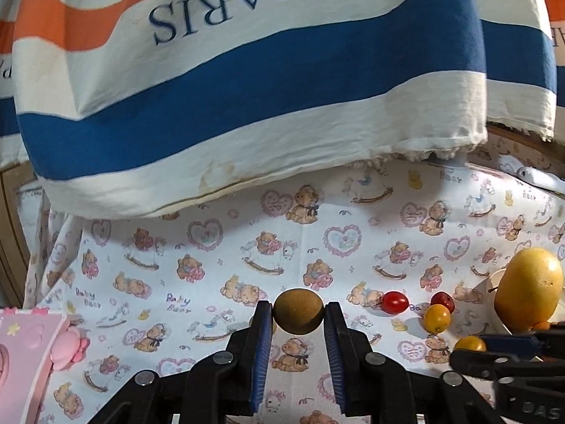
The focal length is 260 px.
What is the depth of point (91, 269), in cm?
23.4
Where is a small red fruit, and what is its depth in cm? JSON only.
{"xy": [394, 301], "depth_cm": 24.2}
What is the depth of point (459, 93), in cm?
11.0
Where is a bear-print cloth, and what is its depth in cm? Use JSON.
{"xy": [158, 294], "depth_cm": 25.8}
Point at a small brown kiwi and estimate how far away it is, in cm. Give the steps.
Location: (297, 309)
Endpoints: (298, 288), (298, 334)
Size in pixels = 334 - 288 = 46 px
Physical size: about 2.2 cm
Distance from the camera = focal length * physical size / size in pixels = 260 * 2.2 / 46 = 12.4 cm
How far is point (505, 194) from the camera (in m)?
0.221
